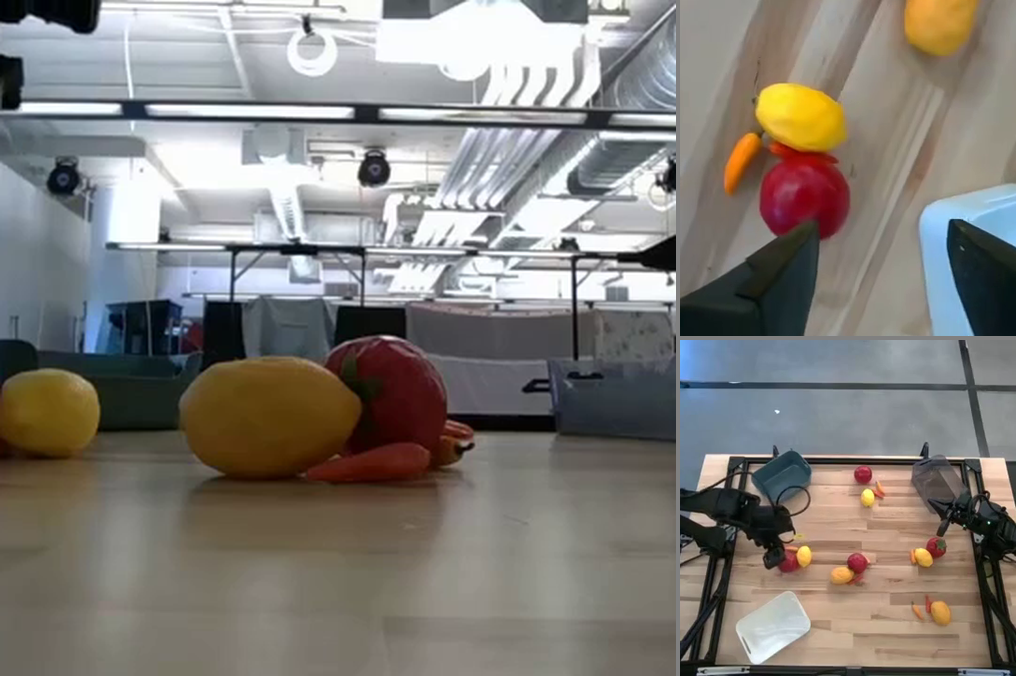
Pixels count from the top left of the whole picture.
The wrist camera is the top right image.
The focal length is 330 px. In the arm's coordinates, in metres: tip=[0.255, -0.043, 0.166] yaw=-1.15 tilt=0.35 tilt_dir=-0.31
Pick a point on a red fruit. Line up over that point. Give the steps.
Red fruit: pixel (805, 195)
Going straight down, the gripper lands at: (828, 190)
Offset right in the image ≈ -0.016 m
Offset up in the image ≈ -0.002 m
Image right, in the arm's axes = (cos(yaw), sin(yaw)) = (cos(-1.15), sin(-1.15)) = (0.408, -0.913)
Image up, in the arm's axes = (-sin(yaw), cos(yaw)) = (0.913, 0.408)
Move = offset right × image right + offset up × image up = -0.016 × (0.408, -0.913) + (-0.002) × (0.913, 0.408) = (-0.008, 0.014) m
Goal = tip + move = (0.255, -0.043) + (-0.008, 0.014) = (0.247, -0.029) m
Length of the move = √((-0.008)² + 0.014²) = 0.016 m
Already lined up (within 0.02 m)? 0.016 < 0.02, so yes
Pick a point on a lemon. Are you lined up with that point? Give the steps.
Lemon: pixel (799, 115)
Going straight down, the gripper lands at: (828, 190)
Offset right in the image ≈ -0.020 m
Offset up in the image ≈ 0.053 m
Image right, in the arm's axes = (cos(yaw), sin(yaw)) = (cos(-1.15), sin(-1.15)) = (0.408, -0.913)
Image up, in the arm's axes = (-sin(yaw), cos(yaw)) = (0.913, 0.408)
Move = offset right × image right + offset up × image up = -0.020 × (0.408, -0.913) + 0.053 × (0.913, 0.408) = (0.040, 0.040) m
Goal = tip + move = (0.255, -0.043) + (0.040, 0.040) = (0.295, -0.003) m
Length of the move = √(0.040² + 0.040²) = 0.057 m
Lined up (within 0.02 m)? 0.057 ≥ 0.02, so no
